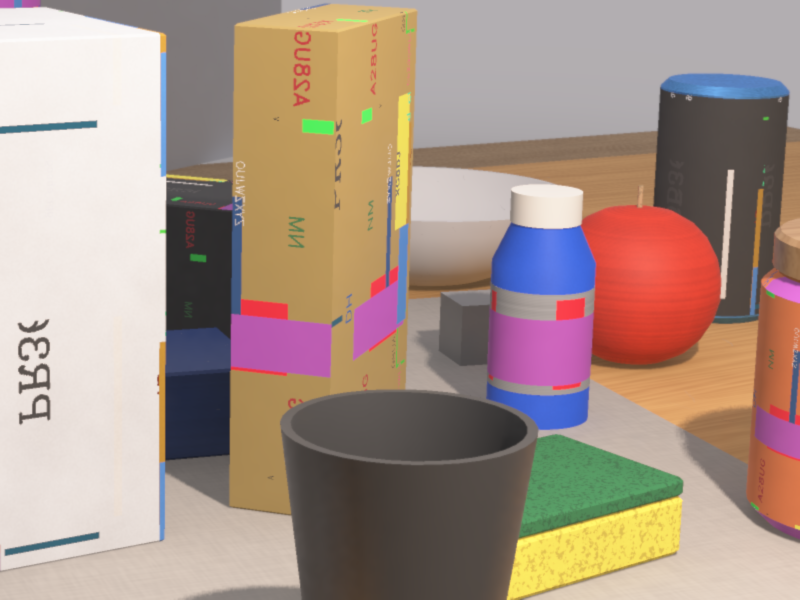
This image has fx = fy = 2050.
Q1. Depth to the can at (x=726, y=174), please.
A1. Roughly 1031 millimeters.

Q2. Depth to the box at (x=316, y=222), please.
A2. Roughly 713 millimeters.

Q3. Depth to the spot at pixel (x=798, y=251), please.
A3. Roughly 715 millimeters.

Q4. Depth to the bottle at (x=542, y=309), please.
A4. Roughly 842 millimeters.

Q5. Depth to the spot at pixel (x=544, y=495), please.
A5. Roughly 685 millimeters.

